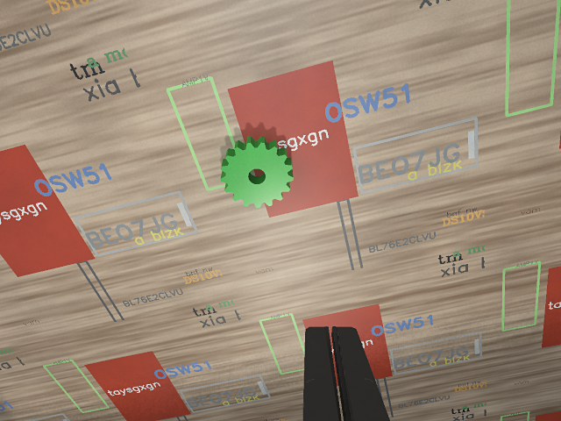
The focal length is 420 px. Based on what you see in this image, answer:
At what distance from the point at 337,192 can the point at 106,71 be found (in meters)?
0.140

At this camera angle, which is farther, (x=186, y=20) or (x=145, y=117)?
(x=145, y=117)

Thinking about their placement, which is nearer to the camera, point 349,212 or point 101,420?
point 349,212

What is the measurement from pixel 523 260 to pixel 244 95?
0.695ft

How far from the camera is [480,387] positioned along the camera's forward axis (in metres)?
0.349

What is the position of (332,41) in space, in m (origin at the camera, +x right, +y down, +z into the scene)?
(0.025, -0.082, 0.207)

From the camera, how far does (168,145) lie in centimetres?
23.3

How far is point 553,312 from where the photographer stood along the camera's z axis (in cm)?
30.7

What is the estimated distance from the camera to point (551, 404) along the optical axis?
1.194 feet

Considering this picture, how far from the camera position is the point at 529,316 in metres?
0.308

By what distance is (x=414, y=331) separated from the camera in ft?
1.027

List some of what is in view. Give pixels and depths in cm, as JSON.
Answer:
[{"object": "gear", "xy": [259, 160], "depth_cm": 22.8}]

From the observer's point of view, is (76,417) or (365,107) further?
(76,417)

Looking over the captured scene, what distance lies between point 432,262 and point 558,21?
15.0 cm

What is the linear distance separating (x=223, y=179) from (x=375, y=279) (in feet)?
0.415

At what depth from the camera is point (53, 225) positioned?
257mm

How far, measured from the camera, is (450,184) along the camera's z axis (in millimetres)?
250

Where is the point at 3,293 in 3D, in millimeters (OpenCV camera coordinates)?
(-185, 55, 284)
